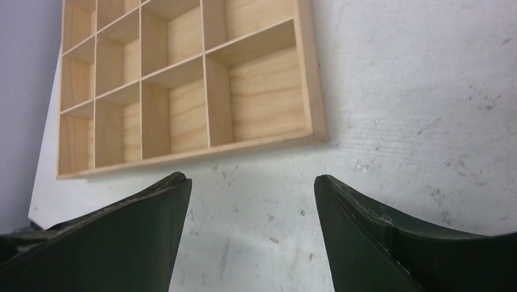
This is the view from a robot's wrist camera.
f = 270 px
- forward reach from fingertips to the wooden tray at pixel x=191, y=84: 21.6 centimetres
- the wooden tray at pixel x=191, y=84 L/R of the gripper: left
